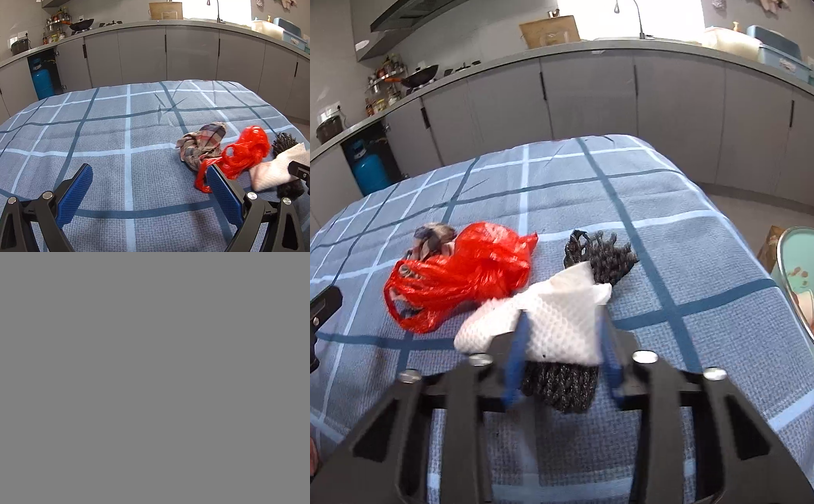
Distance from the blue checked counter at pixel x=106, y=135 to the plaid rag at pixel x=203, y=140? Use centimeters. Reply in plain English.
Measured point to point, the plaid rag at pixel x=203, y=140 and the blue checked counter at pixel x=106, y=135 are 16.9 centimetres apart.
Depth check: is the plaid rag at pixel x=203, y=140 in front of the blue checked counter at pixel x=106, y=135 from the camera's point of view?
Yes
How far back is the surface at x=90, y=92 relative to the surface at x=157, y=211, as seen by the camera? Use centimeters. Reply in plain English.
The front-to-back separation from the surface at x=157, y=211 back to the surface at x=90, y=92 is 28.2 centimetres.
If I'm looking through this camera, how far away is the surface at x=116, y=7? Use centimeters. Reply in plain English.
Looking through the camera, the surface at x=116, y=7 is about 132.8 centimetres away.
How far from the camera would you say the surface at x=65, y=153 is? Use centimeters. Reply in plain English.
The range from the camera to the surface at x=65, y=153 is 21.8 centimetres.
From the camera's point of view, which is nearer: the surface at x=193, y=106 or the surface at x=100, y=86? Reply in plain English.
Between the surface at x=193, y=106 and the surface at x=100, y=86, the one more in the foreground is the surface at x=193, y=106.
From where this photo was taken, how far away is the surface at x=227, y=109? Use centimeters. Reply in plain English.
The photo places the surface at x=227, y=109 at a depth of 32.2 centimetres.
